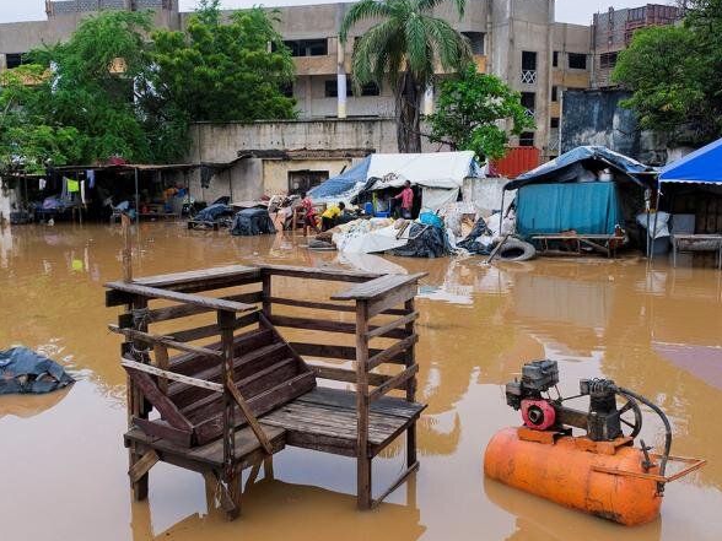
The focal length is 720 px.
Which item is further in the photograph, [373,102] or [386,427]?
[373,102]

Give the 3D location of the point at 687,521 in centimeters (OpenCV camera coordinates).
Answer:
(196, 151, 433)

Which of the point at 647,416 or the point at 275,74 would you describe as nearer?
the point at 647,416

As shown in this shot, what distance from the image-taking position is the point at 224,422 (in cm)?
409

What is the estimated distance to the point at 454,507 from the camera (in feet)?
15.2

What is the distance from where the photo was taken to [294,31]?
35.6 m

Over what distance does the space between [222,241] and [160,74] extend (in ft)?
38.3

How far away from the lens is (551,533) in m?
4.28

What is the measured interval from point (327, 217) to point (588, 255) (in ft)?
26.3

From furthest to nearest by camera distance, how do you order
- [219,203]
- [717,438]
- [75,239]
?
1. [219,203]
2. [75,239]
3. [717,438]

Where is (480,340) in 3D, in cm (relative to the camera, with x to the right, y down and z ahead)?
(147, 86, 886)

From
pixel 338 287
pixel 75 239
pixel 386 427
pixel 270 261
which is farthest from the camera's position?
pixel 75 239

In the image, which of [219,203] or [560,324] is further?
[219,203]

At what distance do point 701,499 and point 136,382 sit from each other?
3630mm

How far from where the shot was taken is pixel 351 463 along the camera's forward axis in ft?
17.6

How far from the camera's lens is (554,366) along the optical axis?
4.69m

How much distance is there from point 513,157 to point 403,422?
90.8 feet

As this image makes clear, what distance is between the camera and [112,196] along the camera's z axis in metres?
29.0

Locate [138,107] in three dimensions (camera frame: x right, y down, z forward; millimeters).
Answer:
(-9088, -6662, 29657)

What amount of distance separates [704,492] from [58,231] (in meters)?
22.5

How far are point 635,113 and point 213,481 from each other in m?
21.4

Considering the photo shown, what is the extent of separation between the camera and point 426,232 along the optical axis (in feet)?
56.6

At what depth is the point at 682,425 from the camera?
5.89 metres
